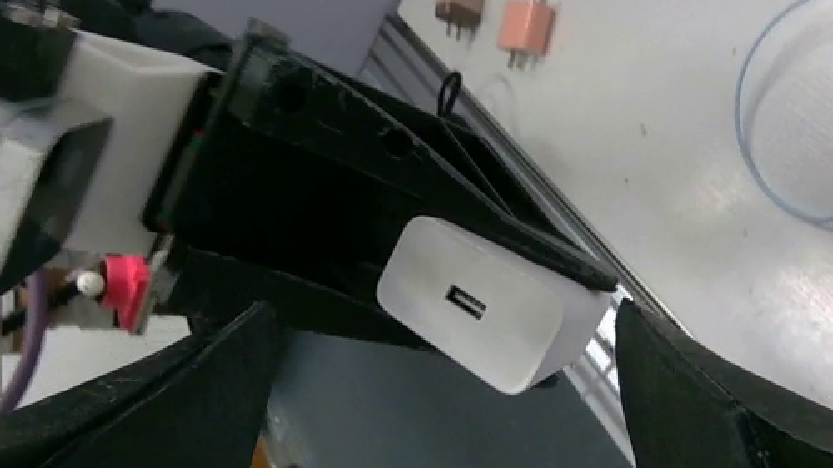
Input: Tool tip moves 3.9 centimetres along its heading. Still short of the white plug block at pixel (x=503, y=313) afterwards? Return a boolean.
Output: false
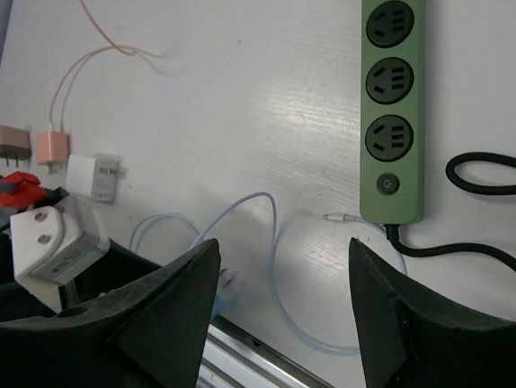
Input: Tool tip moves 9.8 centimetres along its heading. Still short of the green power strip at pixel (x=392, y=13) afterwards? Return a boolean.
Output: true
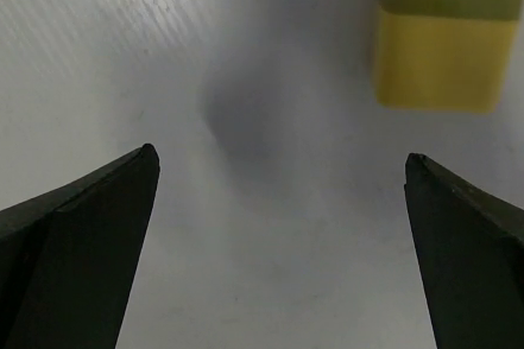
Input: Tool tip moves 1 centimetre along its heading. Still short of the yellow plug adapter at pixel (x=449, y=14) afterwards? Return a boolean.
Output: true
